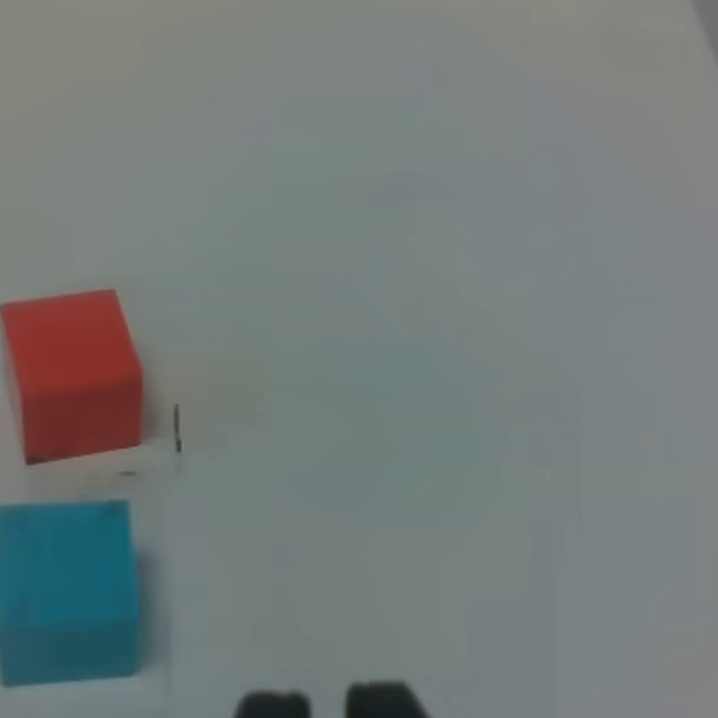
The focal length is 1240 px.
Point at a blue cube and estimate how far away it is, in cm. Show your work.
Location: (64, 559)
Edges: (65, 505), (70, 681)
Apparent size = √((70 − 65)² + (681 − 505)²) = 176 px
Real size ≈ 5.3 cm
Depth = focal length × real size ÷ apparent size = 1240 × 5.3 ÷ 176 = 37.3 cm
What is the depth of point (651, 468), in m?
0.463
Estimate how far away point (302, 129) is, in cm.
55.9
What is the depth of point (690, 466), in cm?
46.6
